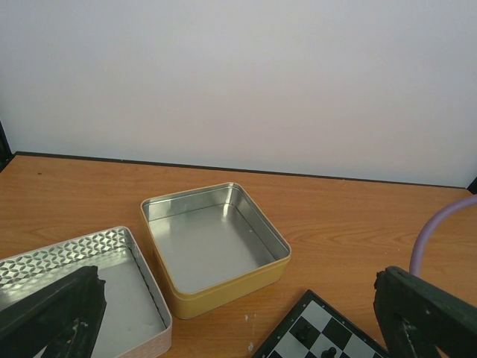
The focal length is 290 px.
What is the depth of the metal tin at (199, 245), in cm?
45.3
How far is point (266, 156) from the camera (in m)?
0.702
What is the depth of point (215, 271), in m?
0.440
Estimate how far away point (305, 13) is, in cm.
51.5
